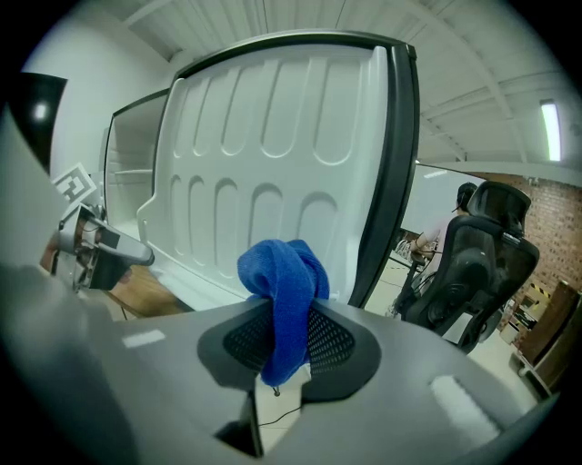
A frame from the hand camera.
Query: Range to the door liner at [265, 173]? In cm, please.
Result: Around 14.9 centimeters.
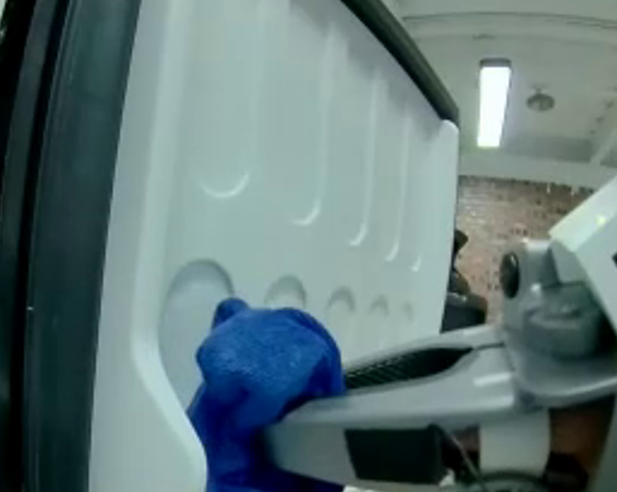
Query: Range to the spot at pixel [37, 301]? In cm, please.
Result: Around 8.9 centimeters.
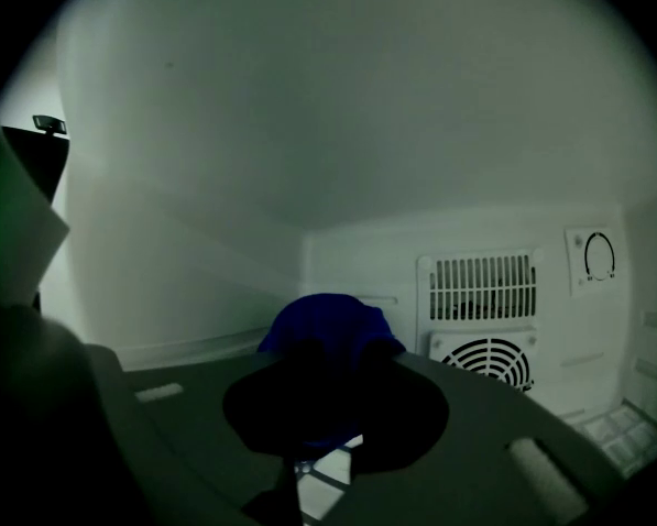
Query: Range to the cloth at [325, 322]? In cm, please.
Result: Around 10.3 centimeters.
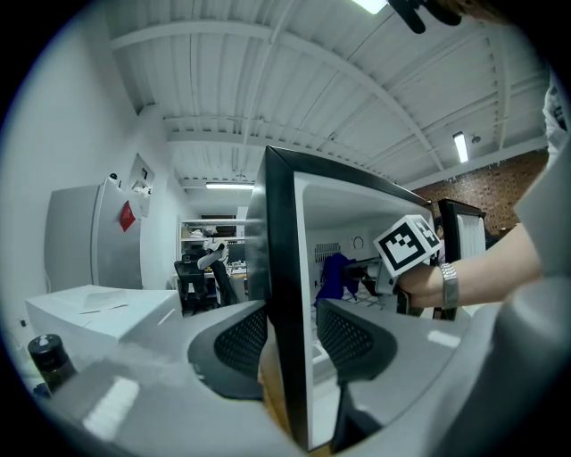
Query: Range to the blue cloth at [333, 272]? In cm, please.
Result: Around 28.8 centimeters.
